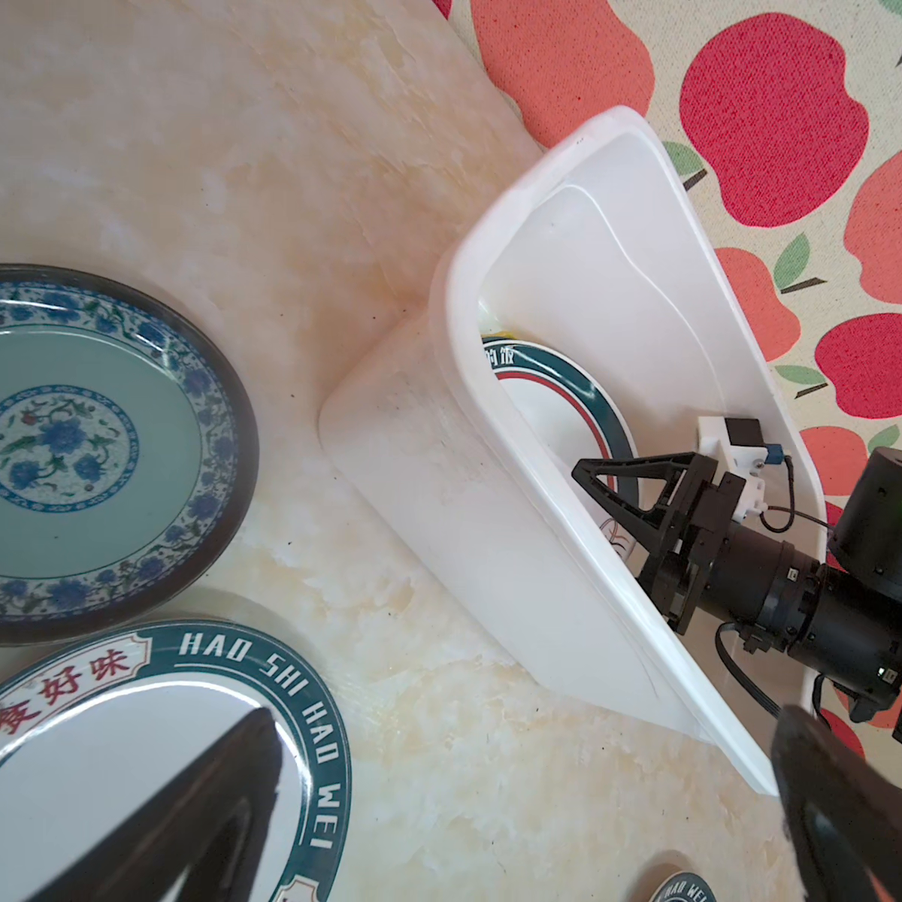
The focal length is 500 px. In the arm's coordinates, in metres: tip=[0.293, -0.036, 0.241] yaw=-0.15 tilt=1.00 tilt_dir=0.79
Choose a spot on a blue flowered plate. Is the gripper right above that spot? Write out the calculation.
Blue flowered plate: at (38, 427)
Going straight down, the gripper lands at: (217, 651)
Error right in the image ≈ -0.082 m
Error up in the image ≈ 0.092 m
Image right, in the arm's axes = (cos(yaw), sin(yaw)) = (cos(-0.15), sin(-0.15)) = (0.989, -0.149)
Image up, in the arm's axes = (-sin(yaw), cos(yaw)) = (0.149, 0.989)
Move = error right × image right + error up × image up = -0.082 × (0.989, -0.149) + 0.092 × (0.149, 0.989) = (-0.067, 0.103) m
New position = tip + move = (0.293, -0.036) + (-0.067, 0.103) = (0.226, 0.067) m
Distance to move = √((-0.067)² + 0.103²) = 0.123 m
Lined up (within 0.02 m)? 0.123 ≥ 0.02, so no
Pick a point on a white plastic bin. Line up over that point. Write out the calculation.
White plastic bin: at (585, 261)
Going straight down, the gripper lands at: (217, 651)
Error right in the image ≈ 0.177 m
Error up in the image ≈ 0.240 m
Image right, in the arm's axes = (cos(yaw), sin(yaw)) = (cos(-0.15), sin(-0.15)) = (0.989, -0.149)
Image up, in the arm's axes = (-sin(yaw), cos(yaw)) = (0.149, 0.989)
Move = error right × image right + error up × image up = 0.177 × (0.989, -0.149) + 0.240 × (0.149, 0.989) = (0.211, 0.211) m
New position = tip + move = (0.293, -0.036) + (0.211, 0.211) = (0.504, 0.175) m
Distance to move = √(0.211² + 0.211²) = 0.298 m
Lined up to begin with (within 0.02 m)? 0.298 ≥ 0.02, so no
